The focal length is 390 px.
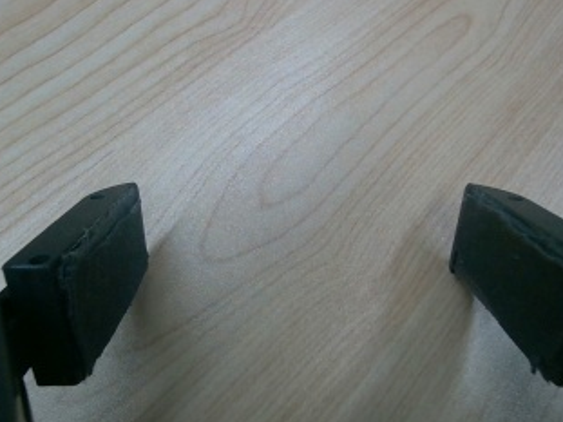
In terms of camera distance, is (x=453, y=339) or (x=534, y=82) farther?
(x=534, y=82)

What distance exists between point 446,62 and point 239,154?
85mm

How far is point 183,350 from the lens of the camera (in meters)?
0.105

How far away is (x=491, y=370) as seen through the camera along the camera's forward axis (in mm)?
107

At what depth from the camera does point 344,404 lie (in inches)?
4.05

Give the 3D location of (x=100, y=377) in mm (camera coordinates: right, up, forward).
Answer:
(-46, -42, 98)

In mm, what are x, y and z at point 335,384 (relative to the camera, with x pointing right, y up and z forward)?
(14, -46, 104)

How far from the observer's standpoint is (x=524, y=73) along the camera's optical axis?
0.147 meters

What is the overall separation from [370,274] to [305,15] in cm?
10.1

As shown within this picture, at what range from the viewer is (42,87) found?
128 mm

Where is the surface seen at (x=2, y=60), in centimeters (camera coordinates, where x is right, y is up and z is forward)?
(-9.4, 5.1, 12.9)

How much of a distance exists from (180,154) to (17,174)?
0.164 feet

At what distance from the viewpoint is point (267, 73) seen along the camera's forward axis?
0.140m

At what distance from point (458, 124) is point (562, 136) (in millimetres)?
35

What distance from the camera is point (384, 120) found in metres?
0.136

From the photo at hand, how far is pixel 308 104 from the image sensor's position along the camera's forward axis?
0.136 meters

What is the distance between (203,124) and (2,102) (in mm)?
65

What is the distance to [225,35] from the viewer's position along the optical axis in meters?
0.142

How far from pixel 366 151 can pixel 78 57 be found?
0.337 ft
